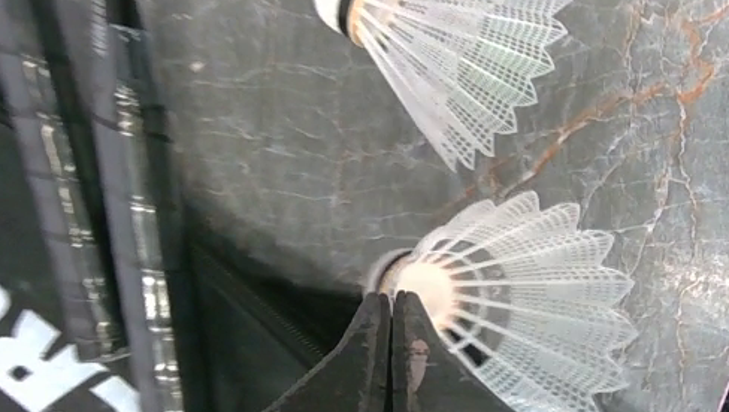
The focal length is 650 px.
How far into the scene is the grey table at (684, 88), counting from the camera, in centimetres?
20.3 centimeters

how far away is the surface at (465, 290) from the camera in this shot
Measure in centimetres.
24.2 centimeters

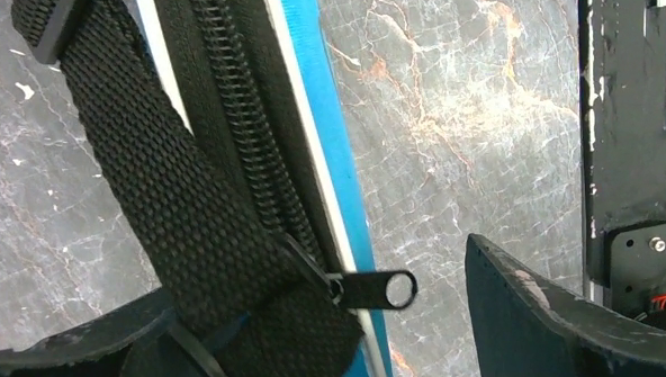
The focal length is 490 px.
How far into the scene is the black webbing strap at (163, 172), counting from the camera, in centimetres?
10.7 centimeters

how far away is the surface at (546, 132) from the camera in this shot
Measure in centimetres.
32.9 centimeters

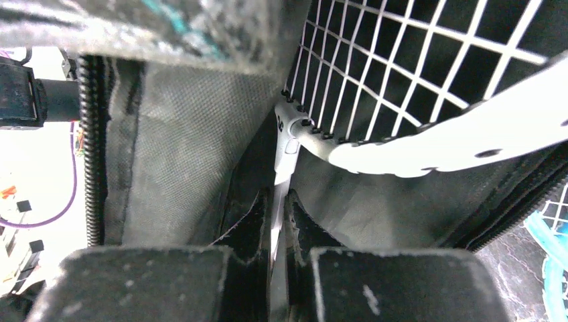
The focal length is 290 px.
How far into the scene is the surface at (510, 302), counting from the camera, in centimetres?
17.8 centimeters

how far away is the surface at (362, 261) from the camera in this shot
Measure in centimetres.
3.3 centimeters

